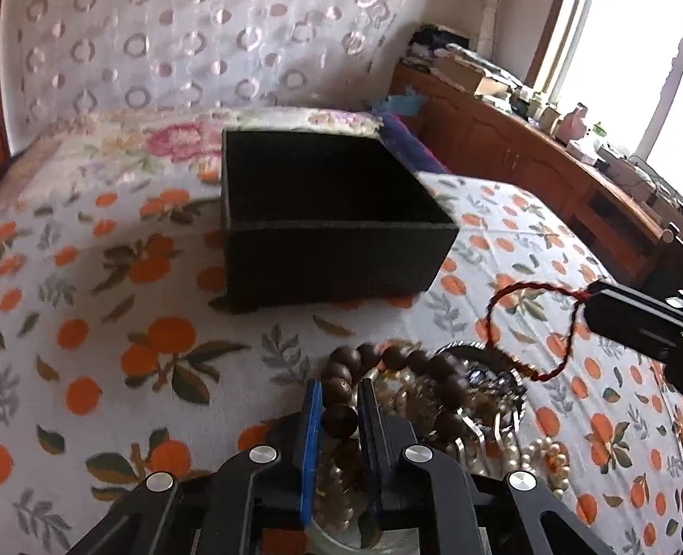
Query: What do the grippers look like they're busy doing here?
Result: They seem to be picking up pieces of jewellery, such as beads and a braided red cord.
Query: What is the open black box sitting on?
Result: The black box is on a pale cloth printed with orange fruit and leaves.
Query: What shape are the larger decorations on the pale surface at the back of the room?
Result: Round rings
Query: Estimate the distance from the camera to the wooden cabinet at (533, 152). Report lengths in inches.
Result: 48.5 inches
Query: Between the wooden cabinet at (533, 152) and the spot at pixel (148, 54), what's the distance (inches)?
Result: 79.3 inches
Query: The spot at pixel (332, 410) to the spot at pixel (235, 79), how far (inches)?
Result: 81.9 inches
